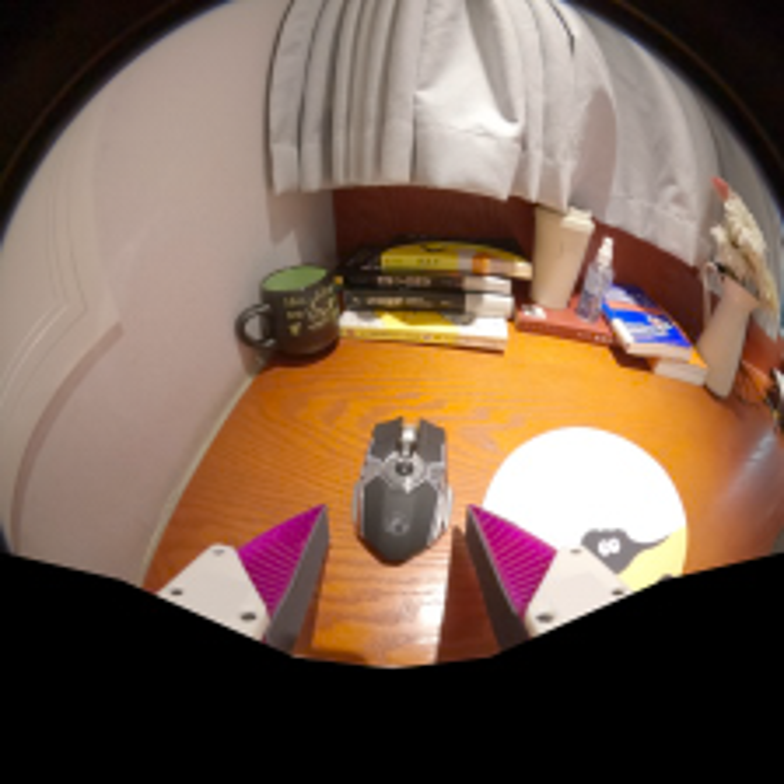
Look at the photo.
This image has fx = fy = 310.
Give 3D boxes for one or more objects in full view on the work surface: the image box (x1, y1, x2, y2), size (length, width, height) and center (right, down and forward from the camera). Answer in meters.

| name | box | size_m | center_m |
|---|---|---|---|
| black computer mouse | [354, 416, 452, 564] | [0.112, 0.067, 0.037] | [0.008, 0.070, 0.218] |

